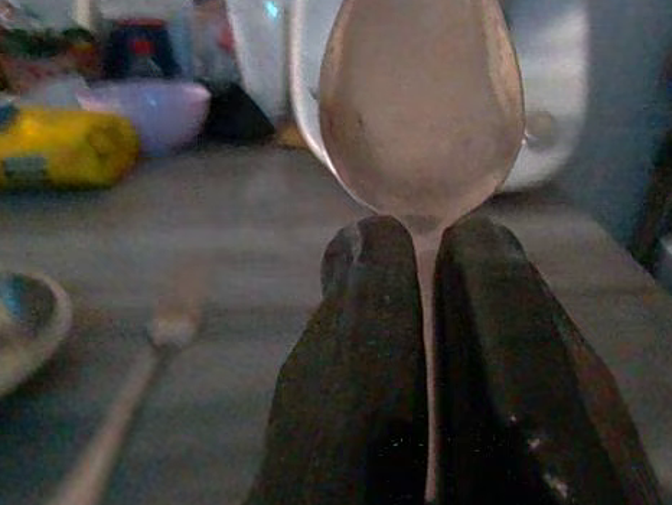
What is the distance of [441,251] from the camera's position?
90 millimetres

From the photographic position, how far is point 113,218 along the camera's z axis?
0.466m

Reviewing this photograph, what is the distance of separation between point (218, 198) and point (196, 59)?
11.50 inches

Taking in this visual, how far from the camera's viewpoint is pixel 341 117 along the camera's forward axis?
0.405 ft

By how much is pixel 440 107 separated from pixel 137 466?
0.643ft

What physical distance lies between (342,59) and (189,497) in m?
0.177

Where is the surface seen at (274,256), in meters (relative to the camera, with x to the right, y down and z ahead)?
(-0.043, 0.002, 0.413)

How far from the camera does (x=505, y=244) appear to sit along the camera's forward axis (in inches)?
3.38

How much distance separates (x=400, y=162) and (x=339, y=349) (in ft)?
0.199

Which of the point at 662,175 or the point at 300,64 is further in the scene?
the point at 662,175

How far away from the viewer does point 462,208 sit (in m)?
0.119

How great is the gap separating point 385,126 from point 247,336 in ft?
0.732

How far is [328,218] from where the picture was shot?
47.6 centimetres

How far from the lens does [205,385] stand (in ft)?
0.933

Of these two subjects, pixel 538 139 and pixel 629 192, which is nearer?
pixel 538 139

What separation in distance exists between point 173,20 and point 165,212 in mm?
351

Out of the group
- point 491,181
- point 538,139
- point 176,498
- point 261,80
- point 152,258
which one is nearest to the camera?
point 491,181

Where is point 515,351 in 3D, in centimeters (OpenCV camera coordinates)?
(1.9, 1.1, 6.4)

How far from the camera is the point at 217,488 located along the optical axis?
231mm

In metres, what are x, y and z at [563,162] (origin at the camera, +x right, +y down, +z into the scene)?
(0.197, -0.078, 0.496)

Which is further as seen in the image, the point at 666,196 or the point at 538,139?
the point at 666,196

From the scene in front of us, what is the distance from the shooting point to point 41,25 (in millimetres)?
645

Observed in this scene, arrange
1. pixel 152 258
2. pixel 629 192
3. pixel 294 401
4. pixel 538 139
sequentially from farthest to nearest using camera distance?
pixel 629 192 → pixel 538 139 → pixel 152 258 → pixel 294 401
